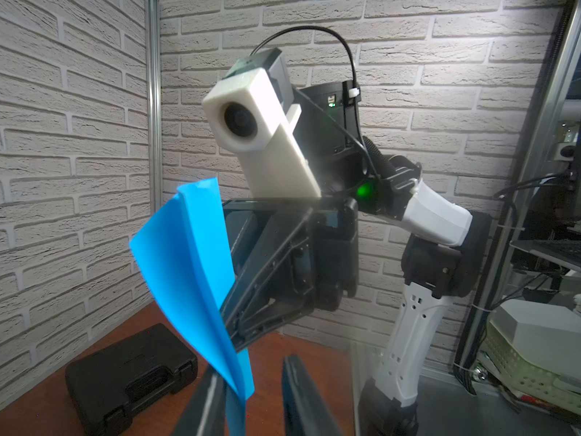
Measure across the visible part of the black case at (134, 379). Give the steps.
Physical size ≈ 16.5 cm
Edge pixels: (117, 342), (146, 406)
Size in pixels = √((146 − 117)² + (406 − 342)²) = 70 px
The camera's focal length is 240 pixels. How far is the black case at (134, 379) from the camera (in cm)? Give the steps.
Depth = focal length × physical size / size in pixels = 240 × 16.5 / 70 = 56.6 cm
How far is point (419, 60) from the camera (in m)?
0.587
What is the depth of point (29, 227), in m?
0.546
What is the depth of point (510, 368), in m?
0.622
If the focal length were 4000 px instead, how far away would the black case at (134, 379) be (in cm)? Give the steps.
Depth = focal length × physical size / size in pixels = 4000 × 16.5 / 70 = 942.9 cm
